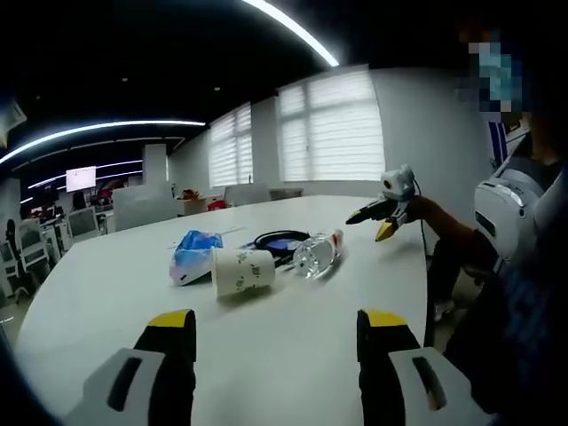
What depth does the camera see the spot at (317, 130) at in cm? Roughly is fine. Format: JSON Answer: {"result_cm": 247}
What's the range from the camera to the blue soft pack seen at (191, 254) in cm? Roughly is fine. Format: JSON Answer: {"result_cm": 27}
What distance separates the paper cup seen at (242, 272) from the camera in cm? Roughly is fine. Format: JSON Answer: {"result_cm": 23}
